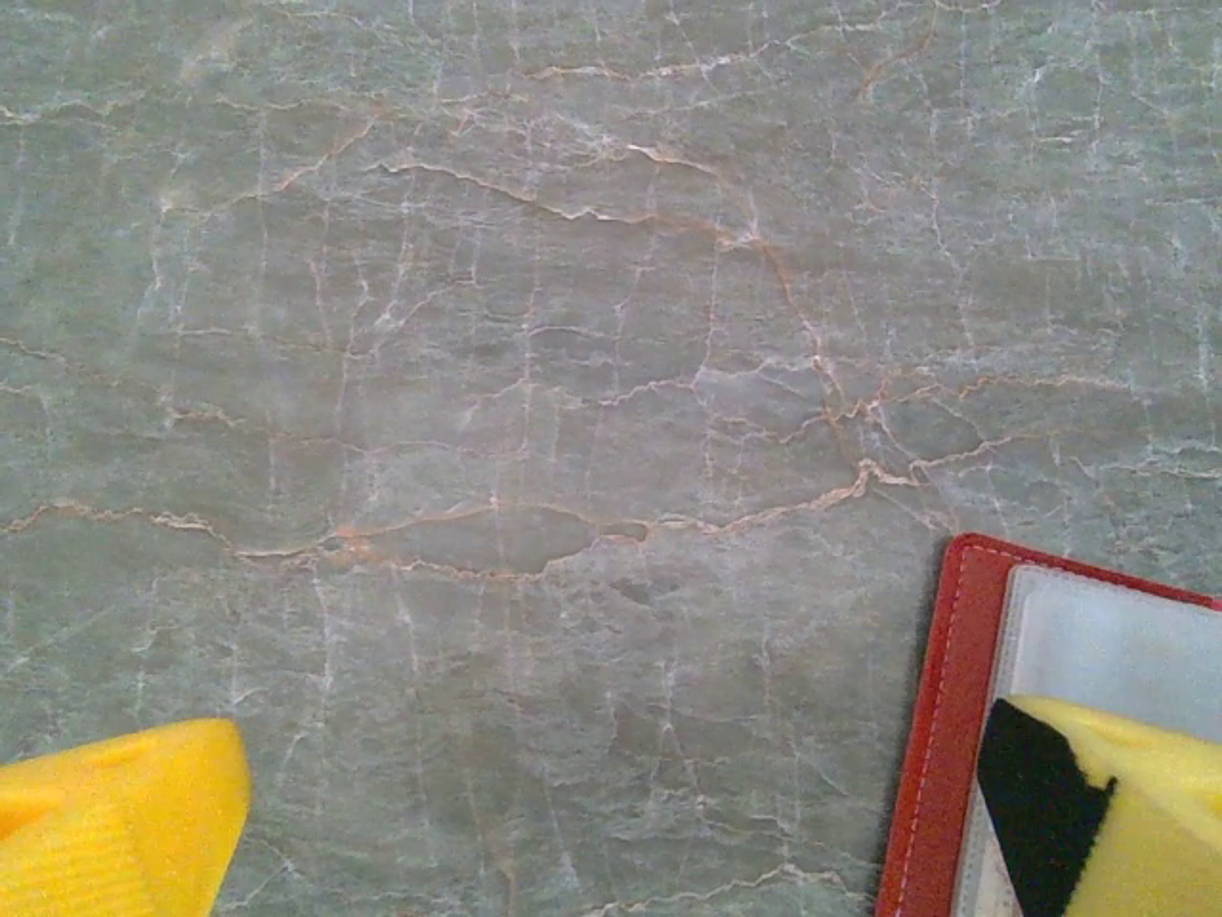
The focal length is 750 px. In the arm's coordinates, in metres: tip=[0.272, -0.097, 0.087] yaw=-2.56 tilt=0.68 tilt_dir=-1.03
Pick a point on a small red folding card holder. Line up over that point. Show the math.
Small red folding card holder: at (951, 698)
Going straight down, the gripper lands at: (604, 690)
Gap right in the image ≈ 0.078 m
Gap up in the image ≈ -0.002 m
Image right, in the arm's axes = (cos(yaw), sin(yaw)) = (cos(-2.56), sin(-2.56)) = (-0.836, -0.549)
Image up, in the arm's axes = (-sin(yaw), cos(yaw)) = (0.549, -0.836)
Move = gap right × image right + gap up × image up = 0.078 × (-0.836, -0.549) + (-0.002) × (0.549, -0.836) = (-0.066, -0.041) m
New position = tip + move = (0.272, -0.097) + (-0.066, -0.041) = (0.206, -0.138) m
Distance to move = √((-0.066)² + (-0.041)²) = 0.078 m
Lined up before the move (within 0.02 m)? 0.078 ≥ 0.02, so no
